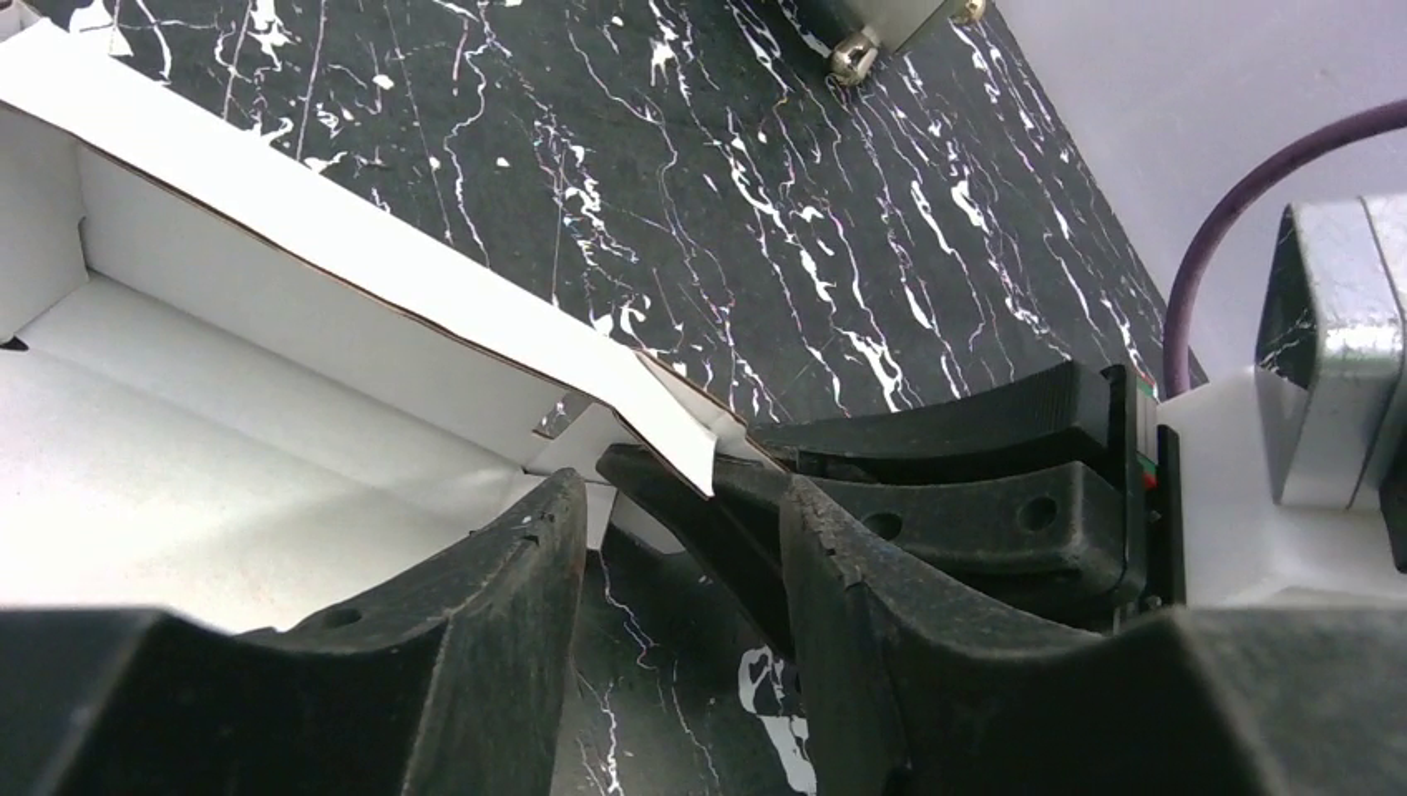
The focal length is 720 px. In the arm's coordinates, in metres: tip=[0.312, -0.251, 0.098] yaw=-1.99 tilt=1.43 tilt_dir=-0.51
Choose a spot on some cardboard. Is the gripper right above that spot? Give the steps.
Cardboard: pixel (286, 382)
Where the gripper would land: (528, 586)
Error right in the image ≈ -0.076 m
Error up in the image ≈ 0.044 m
Image right, in the arm's axes = (cos(yaw), sin(yaw)) = (cos(-1.99), sin(-1.99)) = (-0.407, -0.913)
Image up, in the arm's axes = (-sin(yaw), cos(yaw)) = (0.913, -0.407)
Move = error right · image right + error up · image up = -0.076 · (-0.407, -0.913) + 0.044 · (0.913, -0.407) = (0.071, 0.051) m
Goal = tip + move = (0.312, -0.251) + (0.071, 0.051) = (0.383, -0.200) m
Length of the move = √(0.071² + 0.051²) = 0.087 m
Lined up (within 0.02 m)? 0.087 ≥ 0.02, so no
